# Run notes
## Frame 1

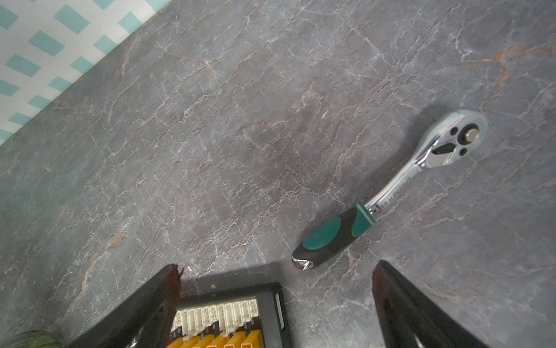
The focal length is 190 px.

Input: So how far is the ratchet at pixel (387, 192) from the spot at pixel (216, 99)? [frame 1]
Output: 0.192 metres
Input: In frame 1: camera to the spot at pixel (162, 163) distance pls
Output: 0.229 metres
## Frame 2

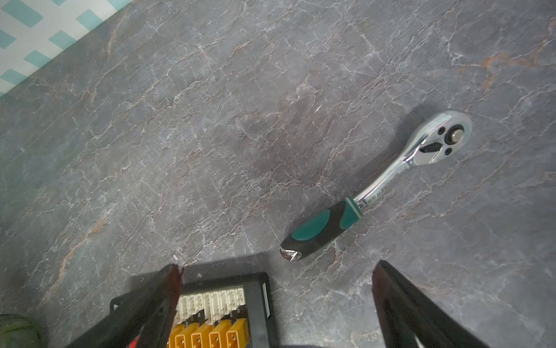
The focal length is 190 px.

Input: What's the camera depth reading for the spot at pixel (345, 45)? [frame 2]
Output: 0.186 metres
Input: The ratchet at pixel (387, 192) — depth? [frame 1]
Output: 0.133 metres
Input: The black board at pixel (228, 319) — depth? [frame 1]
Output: 0.147 metres
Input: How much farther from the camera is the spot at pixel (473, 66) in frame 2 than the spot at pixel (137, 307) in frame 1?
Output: 0.089 metres
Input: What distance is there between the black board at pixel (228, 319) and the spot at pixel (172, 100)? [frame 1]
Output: 0.231 metres
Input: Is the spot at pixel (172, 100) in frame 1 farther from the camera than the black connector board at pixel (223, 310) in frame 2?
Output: yep
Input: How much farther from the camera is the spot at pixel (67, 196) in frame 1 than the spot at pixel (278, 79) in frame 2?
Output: 0.078 metres
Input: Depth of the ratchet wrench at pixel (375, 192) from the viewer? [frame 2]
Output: 0.136 metres
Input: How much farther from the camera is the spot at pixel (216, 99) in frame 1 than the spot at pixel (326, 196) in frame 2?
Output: 0.062 metres
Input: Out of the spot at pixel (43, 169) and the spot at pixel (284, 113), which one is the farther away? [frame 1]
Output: the spot at pixel (43, 169)
